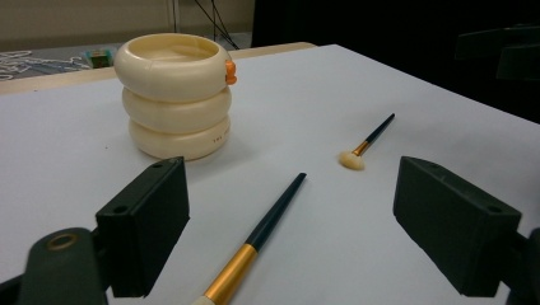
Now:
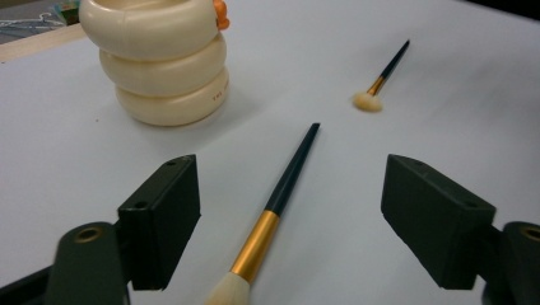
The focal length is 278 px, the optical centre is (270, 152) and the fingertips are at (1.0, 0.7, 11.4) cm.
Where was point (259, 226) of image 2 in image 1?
[237, 258]
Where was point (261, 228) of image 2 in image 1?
[239, 259]
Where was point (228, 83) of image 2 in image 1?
[229, 130]
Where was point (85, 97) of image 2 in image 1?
[100, 127]
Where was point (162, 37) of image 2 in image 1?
[178, 83]
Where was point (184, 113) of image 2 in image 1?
[185, 150]
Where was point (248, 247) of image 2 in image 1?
[224, 275]
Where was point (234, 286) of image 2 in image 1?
out of view
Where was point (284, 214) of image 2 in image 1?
[263, 249]
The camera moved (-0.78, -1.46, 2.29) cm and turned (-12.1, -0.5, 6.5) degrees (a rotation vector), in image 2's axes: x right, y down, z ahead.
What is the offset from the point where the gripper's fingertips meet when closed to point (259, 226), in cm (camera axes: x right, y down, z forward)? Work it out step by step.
Match in image 1: (237, 258)
Lens distortion: small
Corrected for the turn = (237, 258) rotated by (12.1, 0.5, -6.5) degrees = (250, 198)
Disparity in y = 198 - 226 = -28 px
Pixels from centre = 198 - 152 = 46 px
Depth = (focal length × move down - pixels from centre × move ahead) / disparity = (278 × (-1.46) - 46 × 2.29) / (-28) = (-405.88 - 105.34) / (-28) = -511.22 / (-28) = 18.3 cm
Right of the camera = (x - centre x) × depth / focal length = (259 - 270) × 18.3 / 278 = -0.7 cm
Down from the camera = (y - centre y) × depth / focal length = (226 - 152) × 18.3 / 278 = 4.9 cm
Offset = (right, down, depth) - fingertips = (-0.7, 4.9, 18.3) - (1.0, 0.7, 11.4) = (-1.7, 4.2, 6.9) cm
Between the fingers? no
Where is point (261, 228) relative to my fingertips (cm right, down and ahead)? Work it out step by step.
Match in image 1: (239, 259)
Lens distortion: small
Corrected for the turn = (239, 259) rotated by (12.1, 0.5, -6.5) degrees = (252, 198)
Disparity in y = 198 - 228 = -30 px
Pixels from centre = 198 - 152 = 46 px
Depth = (focal length × move down - pixels from centre × move ahead) / disparity = (278 × (-1.46) - 46 × 2.29) / (-30) = (-405.88 - 105.34) / (-30) = -511.22 / (-30) = 17.0 cm
Right of the camera = (x - centre x) × depth / focal length = (261 - 270) × 17.0 / 278 = -0.6 cm
Down from the camera = (y - centre y) × depth / focal length = (228 - 152) × 17.0 / 278 = 4.6 cm
Offset = (right, down, depth) - fingertips = (-0.6, 4.6, 17.0) - (1.0, 0.7, 11.4) = (-1.6, 3.9, 5.6) cm
Between the fingers? no
